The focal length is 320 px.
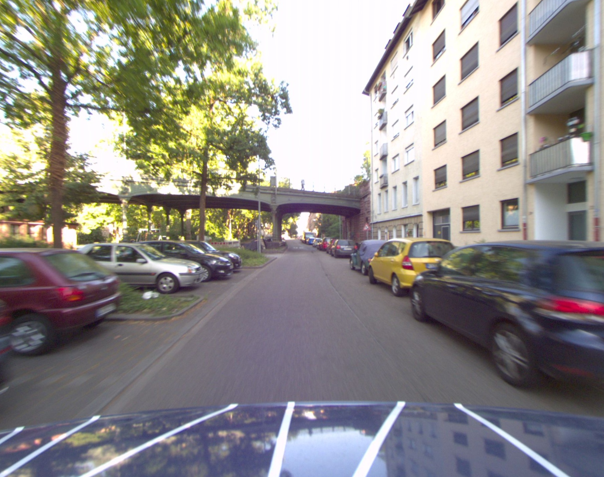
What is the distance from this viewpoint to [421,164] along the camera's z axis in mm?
23080

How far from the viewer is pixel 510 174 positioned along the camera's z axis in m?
14.2

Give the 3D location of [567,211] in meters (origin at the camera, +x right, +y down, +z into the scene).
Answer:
(10.15, -1.03, 12.87)

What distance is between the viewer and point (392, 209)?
29164 mm

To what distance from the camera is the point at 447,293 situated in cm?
467

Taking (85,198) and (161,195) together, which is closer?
(85,198)

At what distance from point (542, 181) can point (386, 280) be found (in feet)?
25.4

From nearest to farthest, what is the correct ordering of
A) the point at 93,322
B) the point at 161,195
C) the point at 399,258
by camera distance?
the point at 93,322 < the point at 399,258 < the point at 161,195

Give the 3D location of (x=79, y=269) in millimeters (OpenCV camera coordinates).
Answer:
(-3548, 497, 5023)

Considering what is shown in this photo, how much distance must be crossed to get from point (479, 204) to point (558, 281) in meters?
15.0

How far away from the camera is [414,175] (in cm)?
2435

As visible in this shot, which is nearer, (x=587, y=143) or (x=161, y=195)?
(x=587, y=143)

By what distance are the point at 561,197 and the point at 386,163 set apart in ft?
64.9

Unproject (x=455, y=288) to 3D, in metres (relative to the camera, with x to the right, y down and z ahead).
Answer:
(2.11, 0.69, 4.60)

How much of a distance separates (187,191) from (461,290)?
2624cm

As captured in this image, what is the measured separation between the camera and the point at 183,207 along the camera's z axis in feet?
121

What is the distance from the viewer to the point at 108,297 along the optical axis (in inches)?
199

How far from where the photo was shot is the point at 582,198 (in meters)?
12.9

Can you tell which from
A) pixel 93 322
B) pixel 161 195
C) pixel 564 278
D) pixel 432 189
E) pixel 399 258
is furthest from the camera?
pixel 161 195

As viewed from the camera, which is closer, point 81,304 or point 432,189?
point 81,304

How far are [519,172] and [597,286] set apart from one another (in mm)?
12976

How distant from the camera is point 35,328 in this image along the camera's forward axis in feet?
13.2

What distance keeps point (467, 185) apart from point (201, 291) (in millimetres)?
14648
